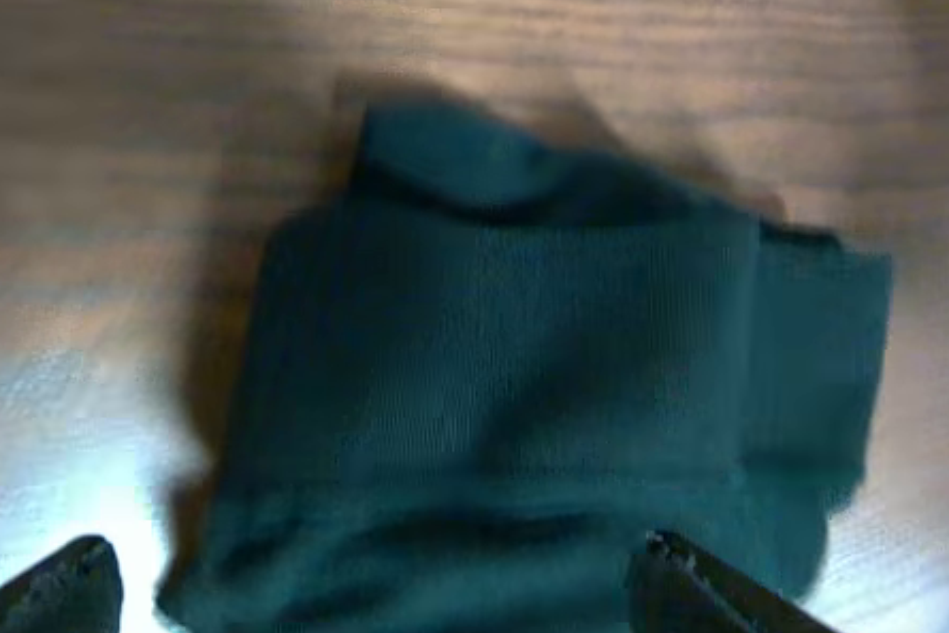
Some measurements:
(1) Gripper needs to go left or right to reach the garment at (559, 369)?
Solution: right
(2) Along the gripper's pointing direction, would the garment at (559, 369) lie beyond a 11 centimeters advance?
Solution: no
